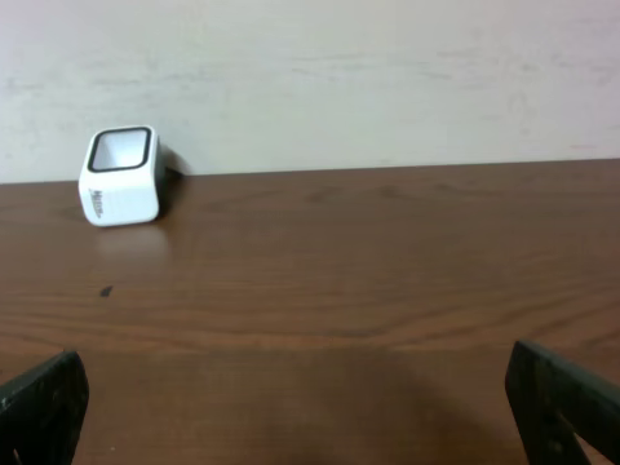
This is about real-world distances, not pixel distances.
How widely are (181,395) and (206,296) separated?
107 millimetres

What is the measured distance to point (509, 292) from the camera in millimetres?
367

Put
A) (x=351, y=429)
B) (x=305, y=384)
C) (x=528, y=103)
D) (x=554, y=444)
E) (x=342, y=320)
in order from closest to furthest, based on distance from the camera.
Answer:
(x=554, y=444) → (x=351, y=429) → (x=305, y=384) → (x=342, y=320) → (x=528, y=103)

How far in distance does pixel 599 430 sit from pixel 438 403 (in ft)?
0.737

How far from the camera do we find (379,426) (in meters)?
0.263

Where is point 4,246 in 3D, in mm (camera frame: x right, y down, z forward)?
(-355, 16, 464)

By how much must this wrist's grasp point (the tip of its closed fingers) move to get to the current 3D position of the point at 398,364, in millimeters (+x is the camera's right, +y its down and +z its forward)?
(68, 60, 209)

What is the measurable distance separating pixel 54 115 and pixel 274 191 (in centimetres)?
33.4

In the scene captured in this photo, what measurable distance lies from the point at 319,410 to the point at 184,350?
117 mm

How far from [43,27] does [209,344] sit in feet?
1.565

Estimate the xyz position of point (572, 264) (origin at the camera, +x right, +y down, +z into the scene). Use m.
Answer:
(0.242, 0.029, 0.398)

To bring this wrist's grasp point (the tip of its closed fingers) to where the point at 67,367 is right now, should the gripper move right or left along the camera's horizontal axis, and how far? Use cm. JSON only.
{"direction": "left", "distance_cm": 4.5}

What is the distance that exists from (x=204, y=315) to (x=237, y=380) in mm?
78

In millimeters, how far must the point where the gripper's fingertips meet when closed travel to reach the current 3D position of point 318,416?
194

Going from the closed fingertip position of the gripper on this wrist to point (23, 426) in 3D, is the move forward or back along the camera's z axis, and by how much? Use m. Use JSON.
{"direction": "back", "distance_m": 0.025}

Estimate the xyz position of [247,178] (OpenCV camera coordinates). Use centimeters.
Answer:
(-9.0, -7.6, 59.5)

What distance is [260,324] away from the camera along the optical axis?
0.343m

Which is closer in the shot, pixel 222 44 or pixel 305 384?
pixel 305 384

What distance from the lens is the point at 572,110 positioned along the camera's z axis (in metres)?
0.568

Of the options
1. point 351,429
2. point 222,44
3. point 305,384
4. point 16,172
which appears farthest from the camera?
point 16,172

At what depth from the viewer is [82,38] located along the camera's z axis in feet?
1.707

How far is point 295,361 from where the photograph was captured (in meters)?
0.310

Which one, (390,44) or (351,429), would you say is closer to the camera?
(351,429)

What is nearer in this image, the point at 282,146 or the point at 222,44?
the point at 222,44

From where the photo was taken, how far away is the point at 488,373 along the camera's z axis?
11.58 inches

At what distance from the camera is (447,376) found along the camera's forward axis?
29.4cm

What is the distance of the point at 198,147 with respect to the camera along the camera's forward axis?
59.6 cm
